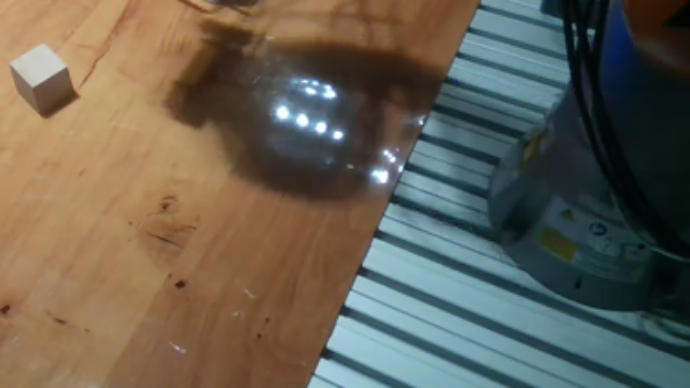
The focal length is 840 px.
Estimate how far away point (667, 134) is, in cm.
65.1
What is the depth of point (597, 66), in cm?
68.6
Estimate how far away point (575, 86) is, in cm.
69.9
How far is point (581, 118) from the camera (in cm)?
68.7
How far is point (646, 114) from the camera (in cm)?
65.8
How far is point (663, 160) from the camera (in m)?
0.651
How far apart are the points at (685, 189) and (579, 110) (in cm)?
9.7
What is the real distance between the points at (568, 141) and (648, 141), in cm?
6.4
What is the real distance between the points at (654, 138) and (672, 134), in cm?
1.3
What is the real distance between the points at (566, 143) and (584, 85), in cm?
5.1
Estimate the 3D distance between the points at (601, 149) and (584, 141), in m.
0.015
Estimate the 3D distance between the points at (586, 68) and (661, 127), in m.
0.074
